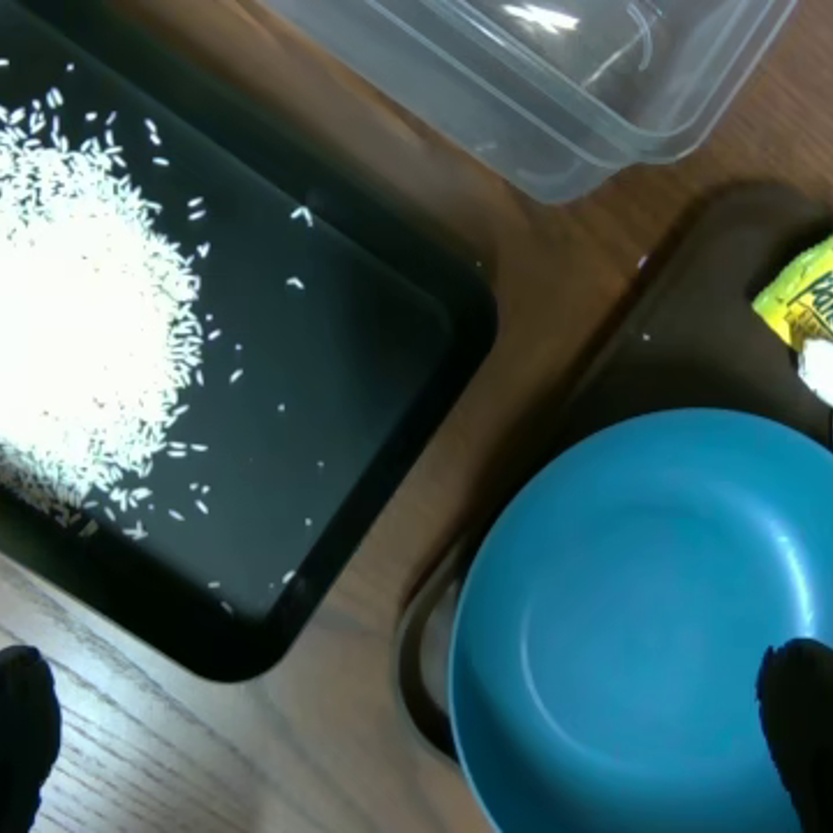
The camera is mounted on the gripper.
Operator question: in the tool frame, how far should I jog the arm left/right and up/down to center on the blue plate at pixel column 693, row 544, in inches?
Right: 5.2 in, then down: 5.1 in
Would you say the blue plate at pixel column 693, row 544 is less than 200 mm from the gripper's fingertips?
No
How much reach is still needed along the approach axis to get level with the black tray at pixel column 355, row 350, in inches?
9.2 in
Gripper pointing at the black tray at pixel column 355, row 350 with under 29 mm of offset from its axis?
No
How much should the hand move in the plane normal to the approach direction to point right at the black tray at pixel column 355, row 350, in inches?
Left: 0.8 in, then down: 1.8 in
